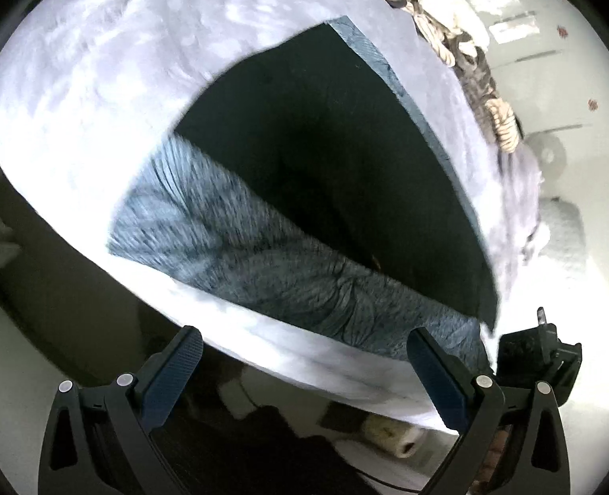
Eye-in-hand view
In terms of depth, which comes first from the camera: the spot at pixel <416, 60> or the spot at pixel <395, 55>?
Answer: The spot at pixel <395, 55>.
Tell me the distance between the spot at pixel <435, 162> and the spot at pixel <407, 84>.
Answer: Approximately 12.3 centimeters.
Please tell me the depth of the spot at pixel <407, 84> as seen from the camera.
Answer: Approximately 27.5 centimeters.
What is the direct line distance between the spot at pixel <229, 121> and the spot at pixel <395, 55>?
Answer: Approximately 31.7 centimeters.
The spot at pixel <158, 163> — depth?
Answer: Approximately 10.9 centimeters.
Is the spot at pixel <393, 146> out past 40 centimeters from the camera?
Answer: No.
